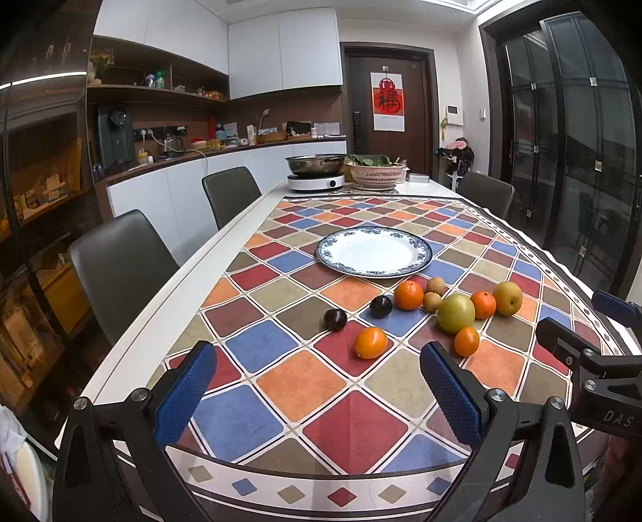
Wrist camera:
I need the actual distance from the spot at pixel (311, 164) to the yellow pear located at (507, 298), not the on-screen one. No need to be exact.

roughly 86cm

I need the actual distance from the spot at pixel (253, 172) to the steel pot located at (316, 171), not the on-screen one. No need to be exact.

roughly 132cm

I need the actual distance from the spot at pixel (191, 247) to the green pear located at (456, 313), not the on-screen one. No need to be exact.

roughly 132cm

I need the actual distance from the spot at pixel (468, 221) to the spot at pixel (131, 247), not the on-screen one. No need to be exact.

roughly 107cm

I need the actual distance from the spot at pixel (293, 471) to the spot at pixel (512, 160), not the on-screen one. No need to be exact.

roughly 227cm

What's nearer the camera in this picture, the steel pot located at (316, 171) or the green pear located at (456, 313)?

The closer one is the green pear.

